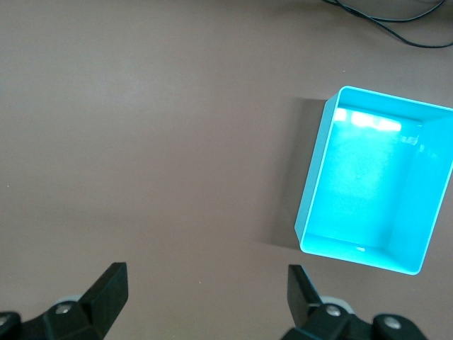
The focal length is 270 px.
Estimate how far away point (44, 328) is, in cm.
9.6
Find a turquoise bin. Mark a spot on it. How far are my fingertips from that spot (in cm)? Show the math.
Where the fingertips would meet: at (210, 270), depth ≈ 16.4 cm
Turquoise bin: at (379, 171), depth ≈ 60.5 cm
Ahead = object depth − fingertip depth = 60.5 − 16.4 = 44.1 cm
Right of the fingertips ≈ 34.8 cm
Down from the fingertips ≈ -5.8 cm
Straight-line distance = √(ahead² + right² + down²) = √(44.1² + 34.8² + (-5.8)²) = 56.5 cm
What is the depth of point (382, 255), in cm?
58.3
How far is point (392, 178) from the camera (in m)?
0.606
